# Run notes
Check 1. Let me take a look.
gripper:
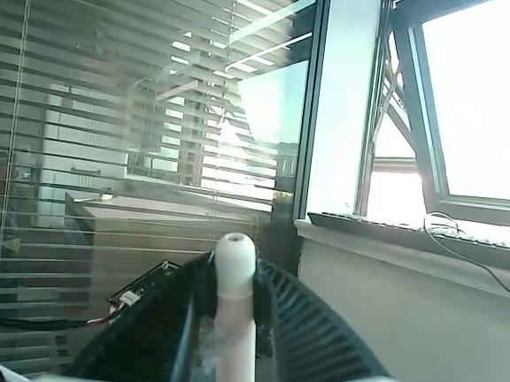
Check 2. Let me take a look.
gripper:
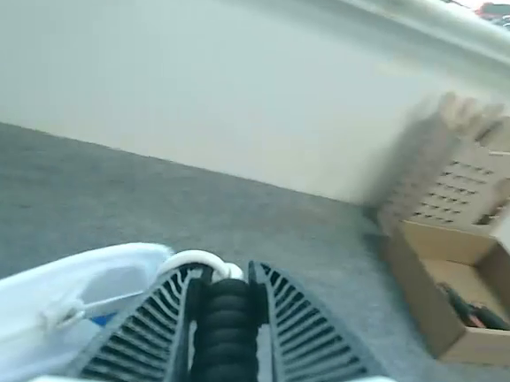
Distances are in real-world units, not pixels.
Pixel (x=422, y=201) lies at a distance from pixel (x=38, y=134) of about 0.565 metres.
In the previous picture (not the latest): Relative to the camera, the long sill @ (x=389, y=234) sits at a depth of 0.561 metres.
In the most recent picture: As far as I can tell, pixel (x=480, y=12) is 0.556 metres from the camera.
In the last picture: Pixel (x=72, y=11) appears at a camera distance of 0.500 metres.
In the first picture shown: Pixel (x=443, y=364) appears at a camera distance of 0.517 metres.
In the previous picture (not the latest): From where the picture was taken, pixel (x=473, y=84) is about 0.792 metres away.
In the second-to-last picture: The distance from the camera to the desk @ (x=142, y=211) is 0.678 metres.
